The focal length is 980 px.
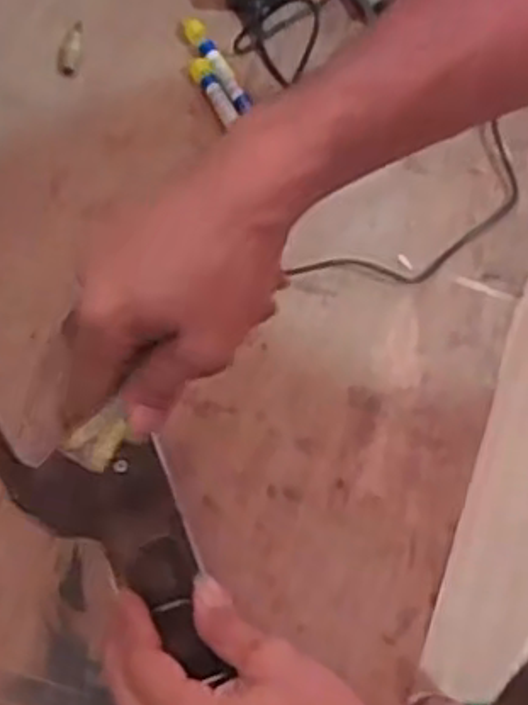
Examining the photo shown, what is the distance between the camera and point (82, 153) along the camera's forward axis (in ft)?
2.199

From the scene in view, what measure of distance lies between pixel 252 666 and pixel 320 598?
4.03 inches

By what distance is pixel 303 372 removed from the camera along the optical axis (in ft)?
2.037

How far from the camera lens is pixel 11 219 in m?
0.645

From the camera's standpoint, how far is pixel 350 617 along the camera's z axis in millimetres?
563

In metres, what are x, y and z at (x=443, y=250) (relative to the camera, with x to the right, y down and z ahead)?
(0.117, -0.065, 0.662)

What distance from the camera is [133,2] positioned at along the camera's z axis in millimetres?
731

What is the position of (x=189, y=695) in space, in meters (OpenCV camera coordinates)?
(-0.036, 0.164, 0.452)

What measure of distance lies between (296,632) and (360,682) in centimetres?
4.6

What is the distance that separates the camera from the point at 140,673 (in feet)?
1.525

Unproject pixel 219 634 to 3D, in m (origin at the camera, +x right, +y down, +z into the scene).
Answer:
(-0.023, 0.148, 0.499)

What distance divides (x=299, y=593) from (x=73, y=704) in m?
0.145

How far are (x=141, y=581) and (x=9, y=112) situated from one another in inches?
14.03

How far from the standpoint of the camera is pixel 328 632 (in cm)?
55.9

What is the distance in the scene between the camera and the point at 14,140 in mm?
672

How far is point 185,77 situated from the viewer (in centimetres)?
70.2
